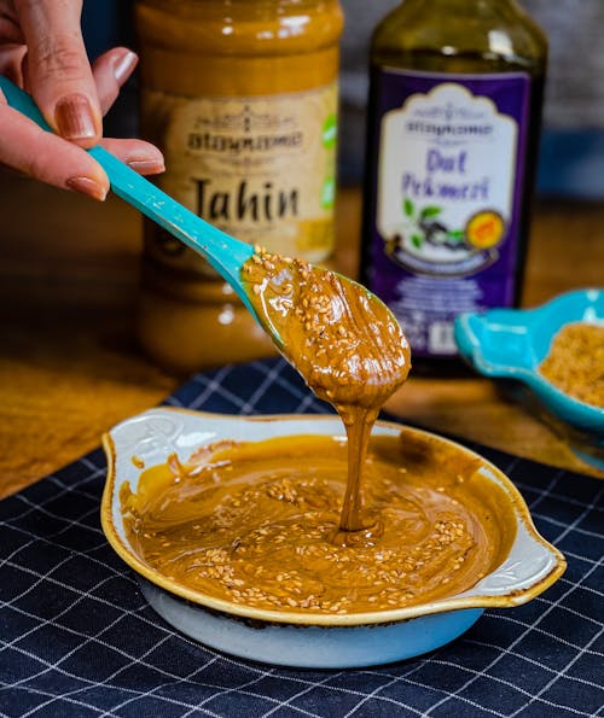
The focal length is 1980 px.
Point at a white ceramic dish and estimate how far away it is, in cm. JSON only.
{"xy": [305, 626], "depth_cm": 60.0}
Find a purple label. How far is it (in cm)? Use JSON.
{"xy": [446, 197], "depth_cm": 81.0}
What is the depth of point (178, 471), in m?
0.704
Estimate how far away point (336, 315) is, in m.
0.674
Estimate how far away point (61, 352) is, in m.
0.859
